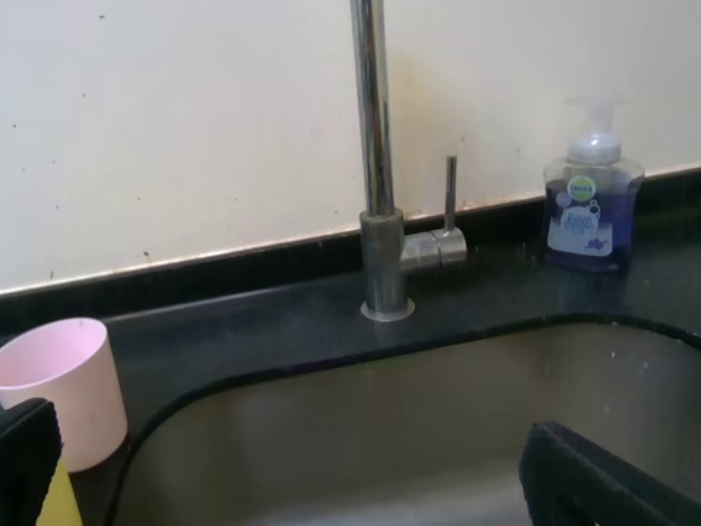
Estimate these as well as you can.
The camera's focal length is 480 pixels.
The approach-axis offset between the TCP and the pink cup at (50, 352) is 7.8 in.
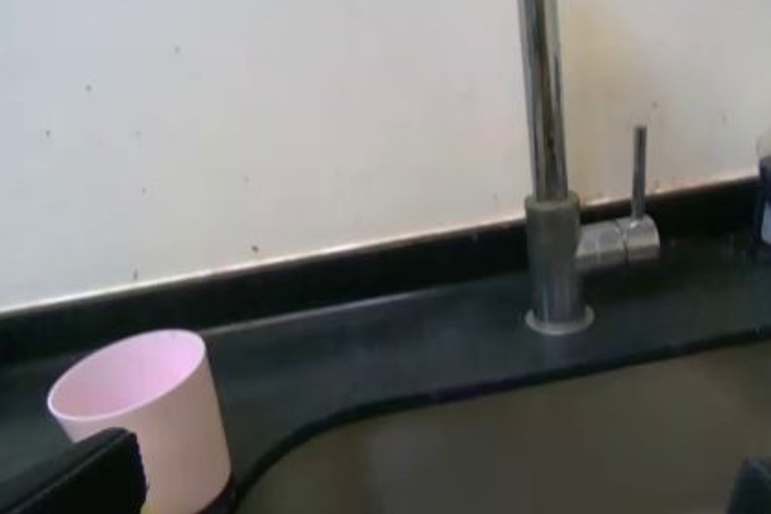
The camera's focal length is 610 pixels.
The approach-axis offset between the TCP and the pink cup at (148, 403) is 6.1 in.
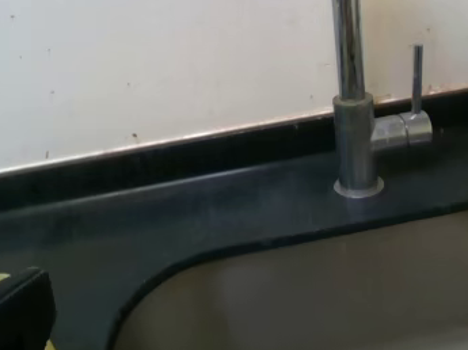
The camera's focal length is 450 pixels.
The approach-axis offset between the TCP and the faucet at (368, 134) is 12.3 in.
